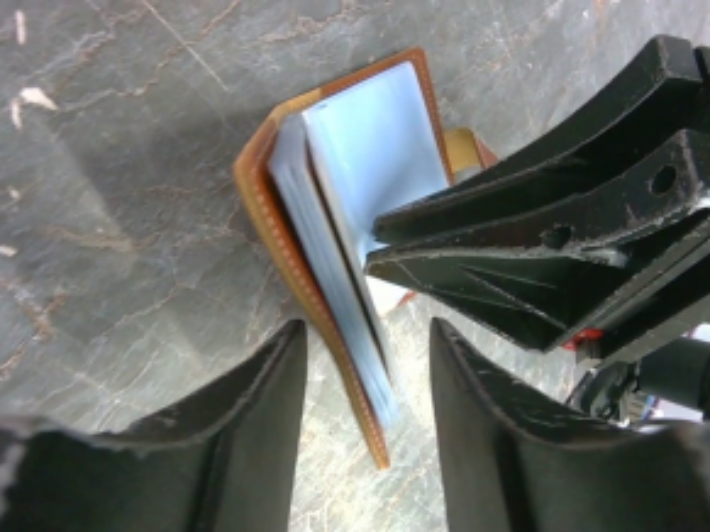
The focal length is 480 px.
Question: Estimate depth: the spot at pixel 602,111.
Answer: 14.4 centimetres.

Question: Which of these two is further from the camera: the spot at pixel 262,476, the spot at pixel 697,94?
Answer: The spot at pixel 697,94.

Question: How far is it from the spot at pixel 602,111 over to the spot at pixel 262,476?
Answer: 13.9 centimetres.

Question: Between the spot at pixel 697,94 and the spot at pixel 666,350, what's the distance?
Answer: 35.6 centimetres.

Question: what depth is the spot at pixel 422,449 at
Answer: 26.8 centimetres.

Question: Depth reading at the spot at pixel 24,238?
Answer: 13.6 centimetres.

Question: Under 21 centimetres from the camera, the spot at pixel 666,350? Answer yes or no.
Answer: No.

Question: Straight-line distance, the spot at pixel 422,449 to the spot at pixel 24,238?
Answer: 21.6 centimetres.

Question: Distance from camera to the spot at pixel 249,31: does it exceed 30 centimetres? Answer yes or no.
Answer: No.

